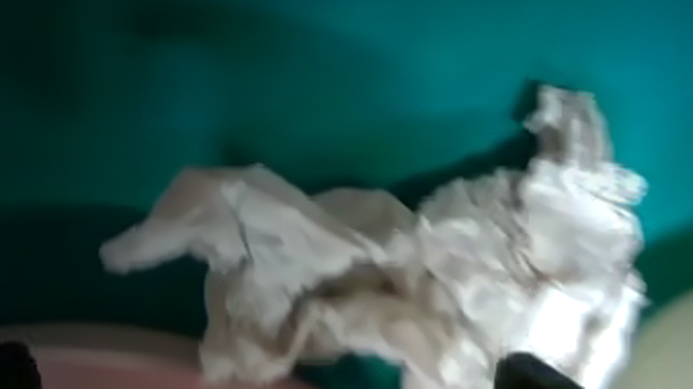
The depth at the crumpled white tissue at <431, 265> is 12 centimeters.
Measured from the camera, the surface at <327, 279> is 11 centimeters away.
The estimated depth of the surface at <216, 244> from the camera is 10 centimeters.
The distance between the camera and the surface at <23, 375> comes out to 9 centimeters.
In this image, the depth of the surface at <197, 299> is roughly 14 centimeters.
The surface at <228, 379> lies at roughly 12 centimeters from the camera.
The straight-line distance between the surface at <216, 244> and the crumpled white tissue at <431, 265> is 4 centimeters.
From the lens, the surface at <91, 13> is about 11 centimeters away.
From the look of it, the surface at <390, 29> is 12 centimeters from the camera.
